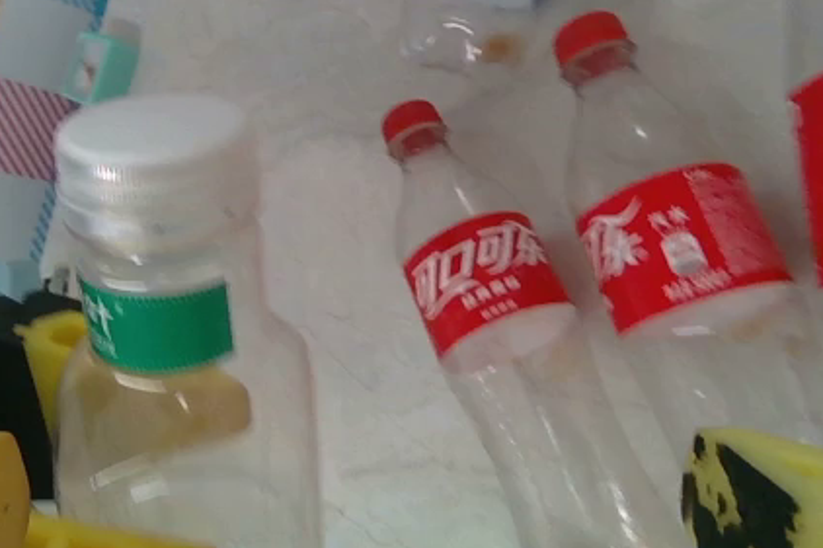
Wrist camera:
In gripper-forward terms, how far away is the bottle at x=469, y=18 from the tips?
~32.8 cm
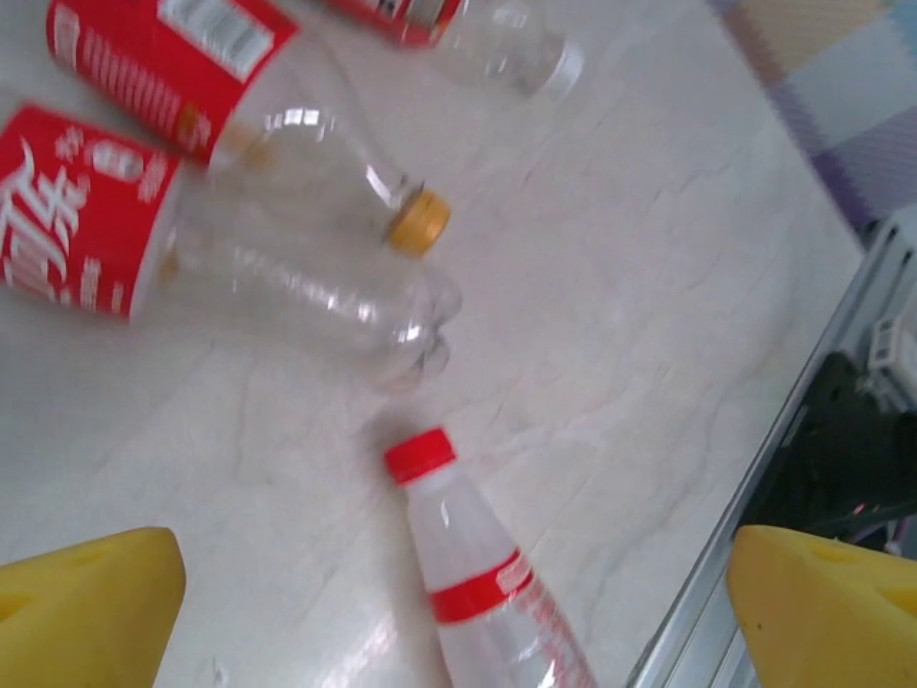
In gripper-forward terms, how far away is the red-labelled bottle at x=505, y=631 from the tips?
~8.0 cm
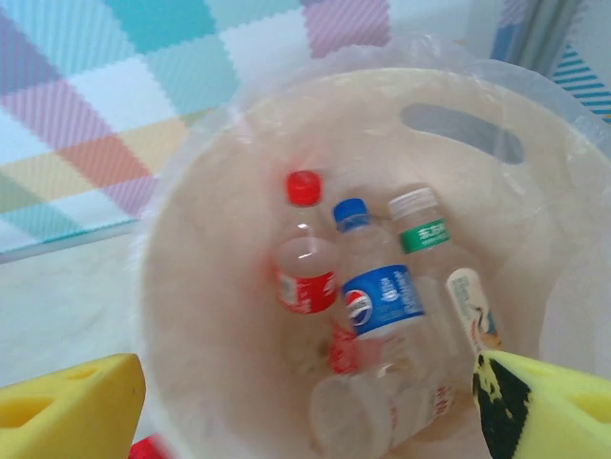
In gripper-forward terms, how far away is the tall bottle at x=446, y=272 from the tips?
~19.4 cm
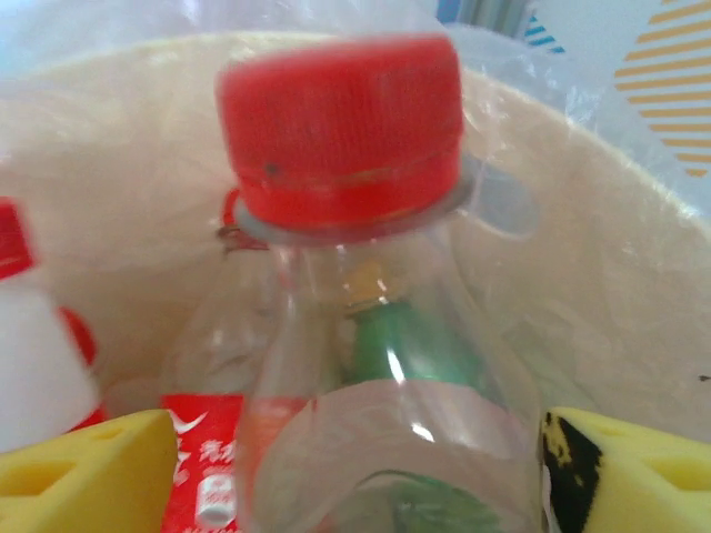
In gripper-forward terms, how far away is the tall bottle at x=206, y=415 from the tips?
~2.8 cm
